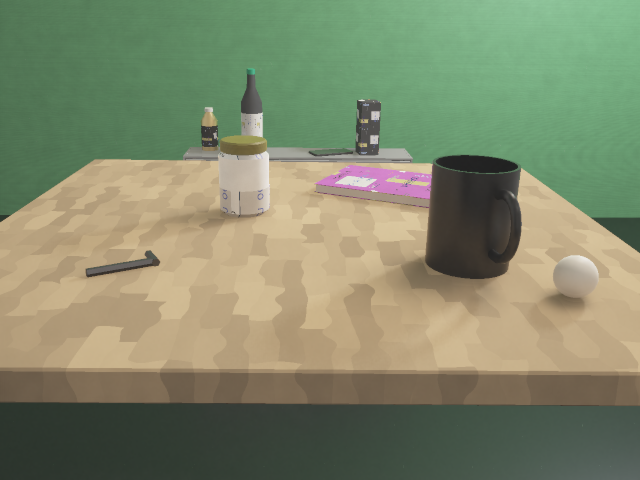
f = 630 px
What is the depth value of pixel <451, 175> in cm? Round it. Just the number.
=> 61
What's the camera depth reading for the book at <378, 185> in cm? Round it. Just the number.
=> 92
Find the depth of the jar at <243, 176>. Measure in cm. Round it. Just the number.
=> 78
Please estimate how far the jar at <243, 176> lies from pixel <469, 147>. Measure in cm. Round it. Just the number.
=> 260
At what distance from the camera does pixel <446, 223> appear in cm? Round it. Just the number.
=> 62
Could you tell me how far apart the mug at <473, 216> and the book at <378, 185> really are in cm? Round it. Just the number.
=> 32
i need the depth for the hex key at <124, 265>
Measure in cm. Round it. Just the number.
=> 63
